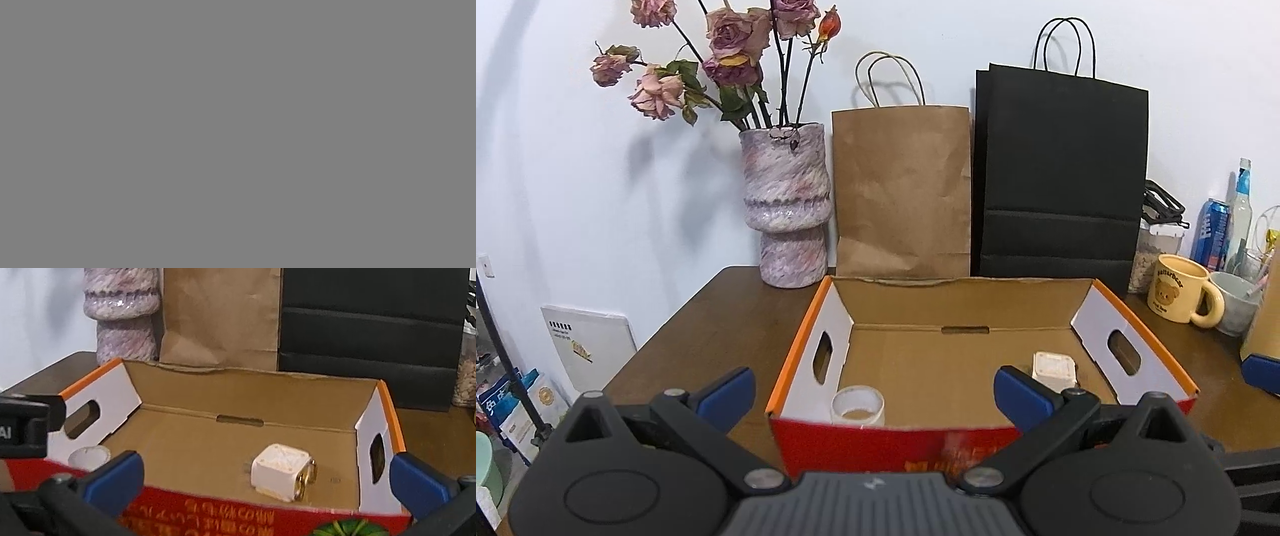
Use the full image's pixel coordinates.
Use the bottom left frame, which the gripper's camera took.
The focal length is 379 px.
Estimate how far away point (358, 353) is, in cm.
51.3
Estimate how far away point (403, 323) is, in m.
0.486
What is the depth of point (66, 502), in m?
0.073
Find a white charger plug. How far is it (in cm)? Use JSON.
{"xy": [281, 471], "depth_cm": 31.9}
